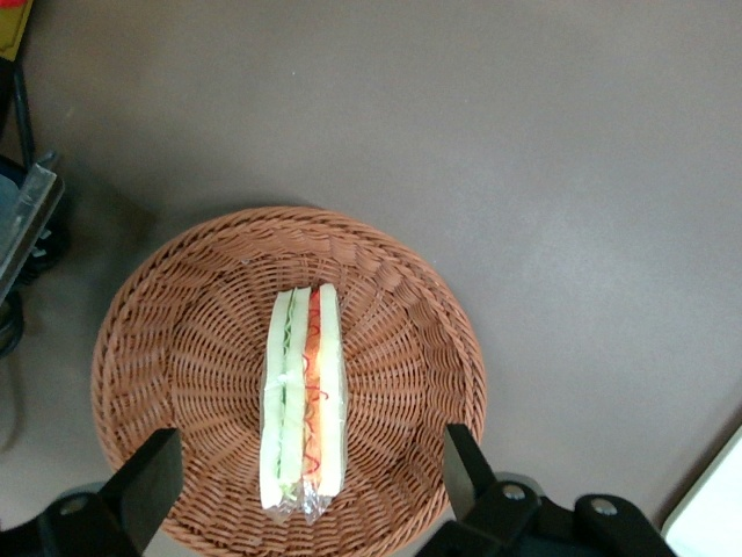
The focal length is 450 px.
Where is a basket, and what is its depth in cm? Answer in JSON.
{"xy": [174, 337], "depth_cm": 36.4}
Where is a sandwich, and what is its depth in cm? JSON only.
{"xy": [302, 393], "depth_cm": 29.1}
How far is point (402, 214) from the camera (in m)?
0.359
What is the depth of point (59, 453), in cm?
39.4
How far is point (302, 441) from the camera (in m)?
0.274
